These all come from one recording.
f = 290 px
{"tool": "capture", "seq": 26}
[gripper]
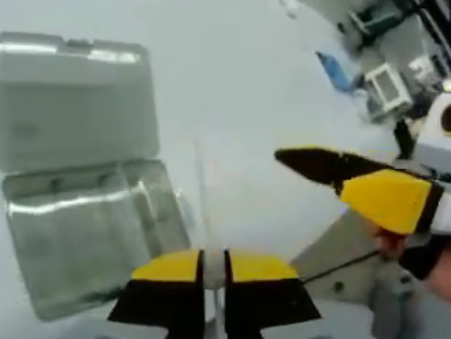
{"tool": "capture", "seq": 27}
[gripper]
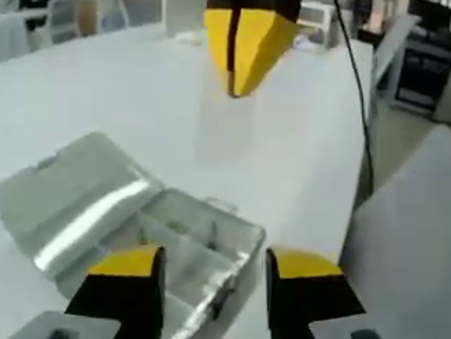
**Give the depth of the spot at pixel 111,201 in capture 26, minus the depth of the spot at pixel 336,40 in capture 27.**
-100.1 cm

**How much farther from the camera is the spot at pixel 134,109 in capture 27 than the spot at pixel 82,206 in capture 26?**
29.6 cm

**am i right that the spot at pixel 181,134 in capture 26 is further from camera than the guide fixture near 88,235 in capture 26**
yep

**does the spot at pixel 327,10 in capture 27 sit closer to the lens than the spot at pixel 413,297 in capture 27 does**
nope

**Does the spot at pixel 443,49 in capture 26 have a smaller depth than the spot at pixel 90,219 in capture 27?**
nope

